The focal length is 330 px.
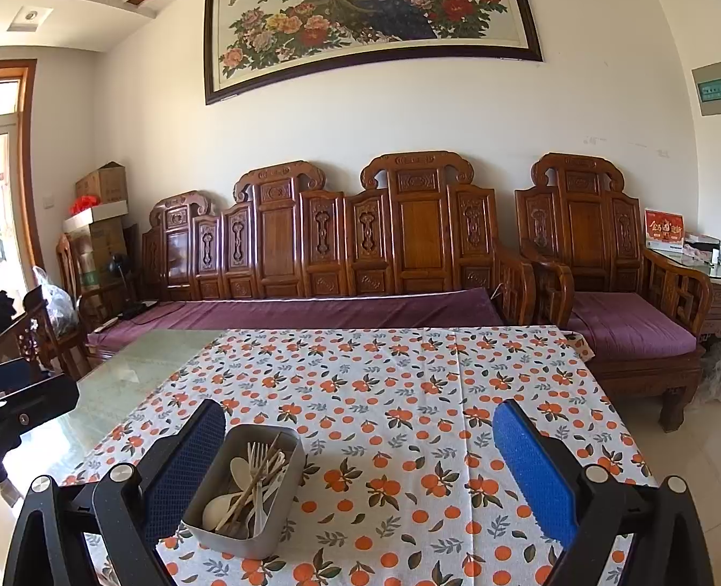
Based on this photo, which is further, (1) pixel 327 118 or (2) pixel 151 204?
(2) pixel 151 204

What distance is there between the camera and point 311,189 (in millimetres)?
1574

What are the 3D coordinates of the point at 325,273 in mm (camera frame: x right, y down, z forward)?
(-171, -93, 1597)

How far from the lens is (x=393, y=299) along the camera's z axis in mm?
1431

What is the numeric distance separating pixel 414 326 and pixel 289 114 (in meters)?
1.246

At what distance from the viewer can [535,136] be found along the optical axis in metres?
1.305

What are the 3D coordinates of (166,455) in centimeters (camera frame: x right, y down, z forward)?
(-5.6, 4.6, 7.5)

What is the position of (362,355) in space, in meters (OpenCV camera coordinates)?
(0.004, 0.148, 0.781)

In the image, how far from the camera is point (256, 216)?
1.661 m

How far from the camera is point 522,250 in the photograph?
1.315 m

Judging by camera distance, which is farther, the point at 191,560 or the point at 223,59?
the point at 223,59

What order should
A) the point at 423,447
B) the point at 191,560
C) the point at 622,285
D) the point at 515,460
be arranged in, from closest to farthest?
the point at 515,460
the point at 191,560
the point at 423,447
the point at 622,285

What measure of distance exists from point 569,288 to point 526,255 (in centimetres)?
40.6

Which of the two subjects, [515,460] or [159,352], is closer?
[515,460]

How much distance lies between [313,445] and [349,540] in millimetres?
193

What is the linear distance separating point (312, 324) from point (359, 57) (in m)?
1.311

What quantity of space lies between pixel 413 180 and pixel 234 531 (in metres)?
1.464

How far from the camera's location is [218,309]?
61.24 inches

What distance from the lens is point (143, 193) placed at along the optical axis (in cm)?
184.9

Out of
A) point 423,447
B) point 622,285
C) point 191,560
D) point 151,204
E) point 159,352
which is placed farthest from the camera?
point 151,204

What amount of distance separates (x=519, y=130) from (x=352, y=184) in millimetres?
869

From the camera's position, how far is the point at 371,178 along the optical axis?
4.926 ft

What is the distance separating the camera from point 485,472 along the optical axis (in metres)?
0.400
